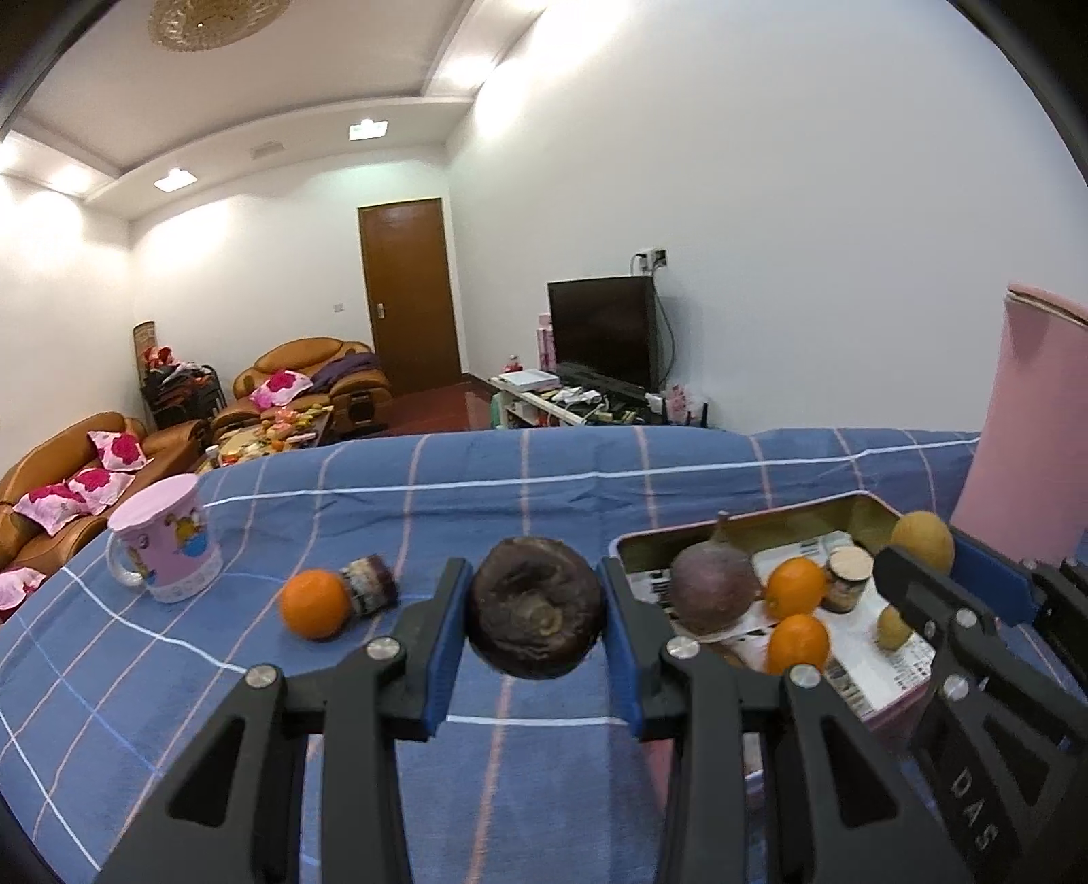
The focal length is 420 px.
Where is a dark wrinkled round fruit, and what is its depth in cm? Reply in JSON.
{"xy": [534, 615], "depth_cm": 9.7}
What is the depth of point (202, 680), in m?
0.173
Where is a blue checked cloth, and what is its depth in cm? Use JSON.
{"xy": [421, 508], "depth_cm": 30.7}
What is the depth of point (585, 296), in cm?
173.0
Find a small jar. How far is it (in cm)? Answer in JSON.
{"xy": [848, 566], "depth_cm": 18.7}
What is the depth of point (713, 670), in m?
0.069
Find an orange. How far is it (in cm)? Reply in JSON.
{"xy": [799, 640], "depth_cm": 15.2}
